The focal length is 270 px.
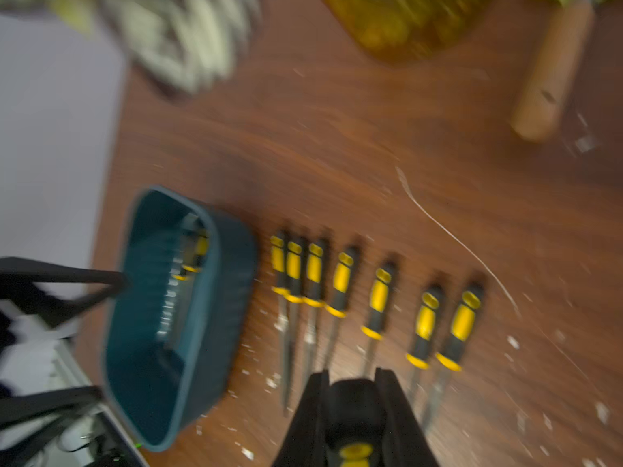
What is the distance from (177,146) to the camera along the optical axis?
16.59 inches

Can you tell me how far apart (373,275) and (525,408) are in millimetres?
138

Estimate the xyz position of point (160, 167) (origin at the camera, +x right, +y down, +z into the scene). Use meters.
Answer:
(-0.228, -0.095, 0.444)

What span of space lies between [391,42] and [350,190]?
120 mm

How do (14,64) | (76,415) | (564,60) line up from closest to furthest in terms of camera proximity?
(564,60) → (76,415) → (14,64)

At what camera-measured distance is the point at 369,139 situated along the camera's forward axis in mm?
251

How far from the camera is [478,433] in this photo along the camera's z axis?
7.48 inches

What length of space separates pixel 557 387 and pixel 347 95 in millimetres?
276

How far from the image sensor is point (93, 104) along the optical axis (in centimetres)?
55.4

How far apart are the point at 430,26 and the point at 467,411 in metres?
0.28

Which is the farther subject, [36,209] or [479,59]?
[36,209]

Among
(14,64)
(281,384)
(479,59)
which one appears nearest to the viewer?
(479,59)

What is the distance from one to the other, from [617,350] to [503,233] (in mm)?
93

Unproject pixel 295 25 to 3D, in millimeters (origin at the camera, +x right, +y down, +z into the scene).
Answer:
(-16, -219, 311)

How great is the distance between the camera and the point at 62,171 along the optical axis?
55.1 cm

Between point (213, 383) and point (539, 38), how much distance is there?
41.3 cm

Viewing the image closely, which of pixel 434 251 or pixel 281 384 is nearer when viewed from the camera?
pixel 434 251

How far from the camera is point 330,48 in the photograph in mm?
282

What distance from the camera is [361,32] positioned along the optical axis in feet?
0.76

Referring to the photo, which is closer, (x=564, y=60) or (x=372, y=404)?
(x=372, y=404)

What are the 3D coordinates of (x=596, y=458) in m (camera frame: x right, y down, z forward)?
(0.180, 0.133, 0.154)

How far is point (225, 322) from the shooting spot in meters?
0.30

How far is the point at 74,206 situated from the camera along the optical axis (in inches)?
22.70
